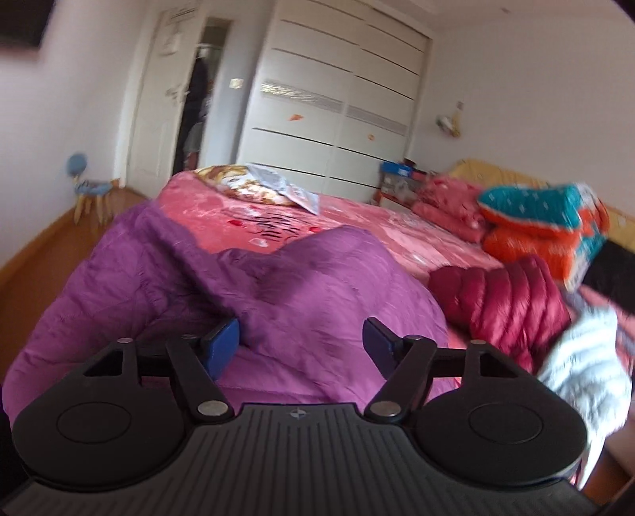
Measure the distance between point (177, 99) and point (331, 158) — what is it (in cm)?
140.3

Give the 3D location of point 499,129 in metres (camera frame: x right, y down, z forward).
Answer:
(1.394, -0.974, 1.733)

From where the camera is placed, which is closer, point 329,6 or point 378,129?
point 329,6

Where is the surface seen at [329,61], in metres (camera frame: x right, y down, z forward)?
(0.133, -1.669, 2.086)

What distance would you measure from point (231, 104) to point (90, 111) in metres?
1.295

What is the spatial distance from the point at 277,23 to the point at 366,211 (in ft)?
5.809

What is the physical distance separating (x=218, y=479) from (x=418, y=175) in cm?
265.9

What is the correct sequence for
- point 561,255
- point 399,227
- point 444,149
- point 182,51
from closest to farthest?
point 561,255, point 399,227, point 182,51, point 444,149

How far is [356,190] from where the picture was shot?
270.7 cm

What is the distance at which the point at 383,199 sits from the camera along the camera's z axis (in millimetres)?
2575

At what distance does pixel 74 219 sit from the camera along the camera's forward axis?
4.896ft

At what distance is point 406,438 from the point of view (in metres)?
0.050

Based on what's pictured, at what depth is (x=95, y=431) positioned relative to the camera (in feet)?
0.133

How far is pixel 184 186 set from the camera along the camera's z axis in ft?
3.647

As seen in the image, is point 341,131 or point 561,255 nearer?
point 561,255

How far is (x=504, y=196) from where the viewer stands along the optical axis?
4.043ft

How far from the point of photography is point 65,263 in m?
1.150

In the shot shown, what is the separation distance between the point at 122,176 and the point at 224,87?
1265mm

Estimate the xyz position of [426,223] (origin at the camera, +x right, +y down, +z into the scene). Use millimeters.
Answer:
(676, -215, 1670)

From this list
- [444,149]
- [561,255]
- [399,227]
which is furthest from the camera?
[444,149]

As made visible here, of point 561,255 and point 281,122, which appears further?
point 281,122

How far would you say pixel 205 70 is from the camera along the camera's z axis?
2028mm

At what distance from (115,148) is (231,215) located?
83.06 inches
